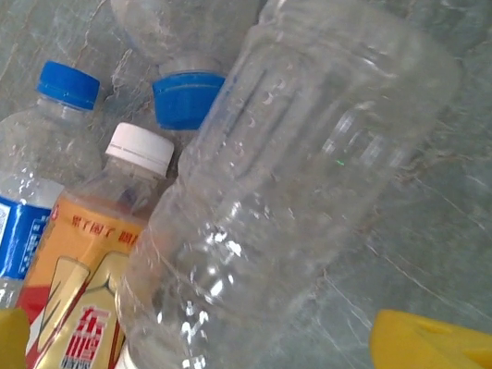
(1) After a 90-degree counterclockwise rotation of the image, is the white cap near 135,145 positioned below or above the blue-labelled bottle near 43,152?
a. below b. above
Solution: b. above
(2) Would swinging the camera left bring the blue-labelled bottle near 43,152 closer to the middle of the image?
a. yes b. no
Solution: a. yes
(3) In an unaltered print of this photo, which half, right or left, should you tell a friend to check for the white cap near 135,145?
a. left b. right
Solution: a. left
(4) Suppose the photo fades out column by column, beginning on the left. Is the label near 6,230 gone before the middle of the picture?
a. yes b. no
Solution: a. yes
